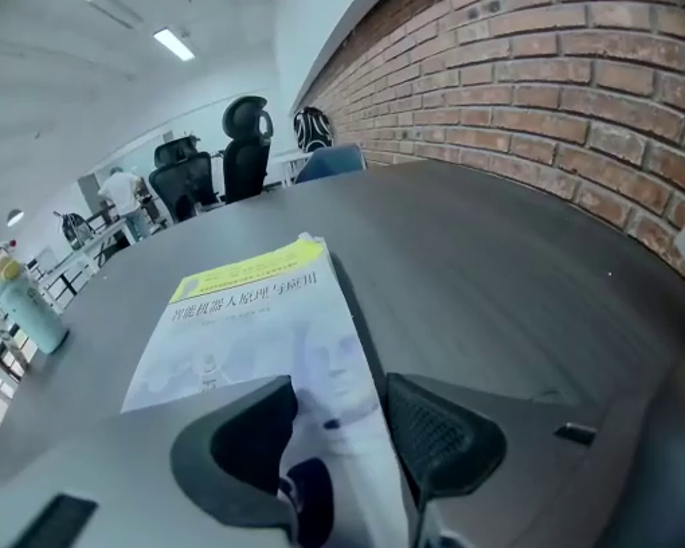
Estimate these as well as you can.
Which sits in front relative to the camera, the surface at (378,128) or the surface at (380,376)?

surface at (380,376)

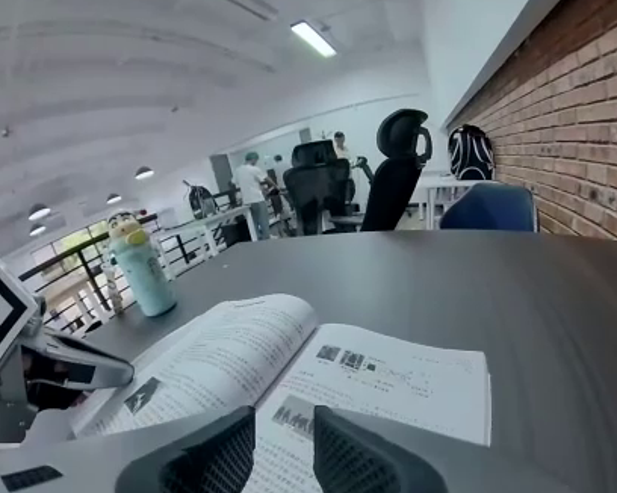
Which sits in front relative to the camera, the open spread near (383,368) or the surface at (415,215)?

open spread near (383,368)

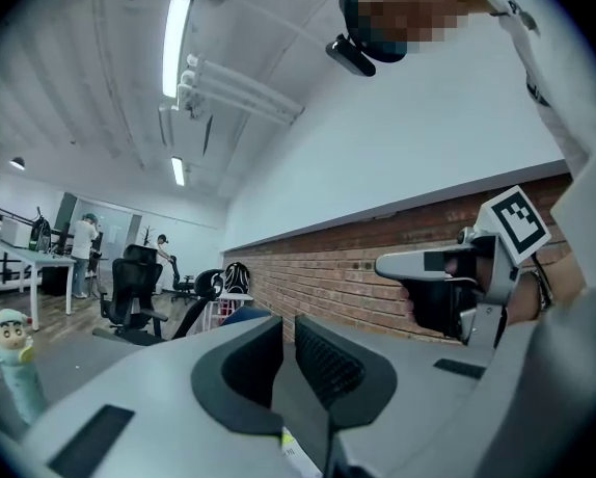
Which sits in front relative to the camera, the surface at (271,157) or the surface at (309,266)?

surface at (309,266)

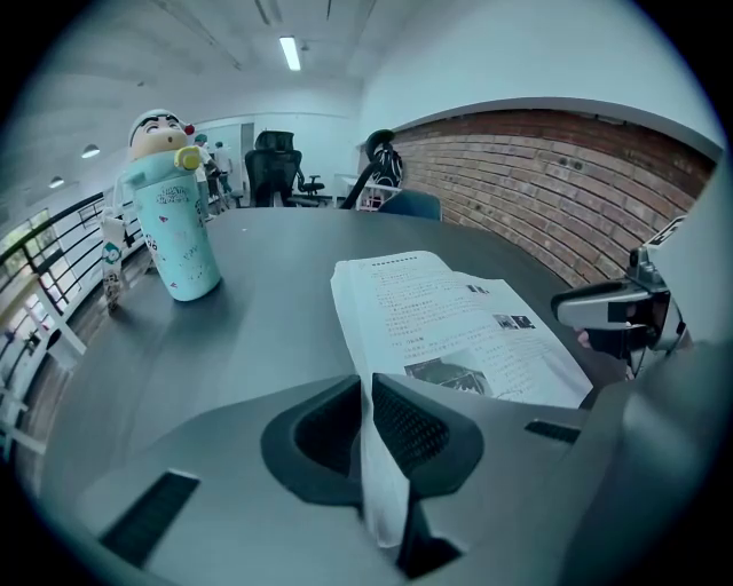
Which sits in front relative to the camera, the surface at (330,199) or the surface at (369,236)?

surface at (369,236)

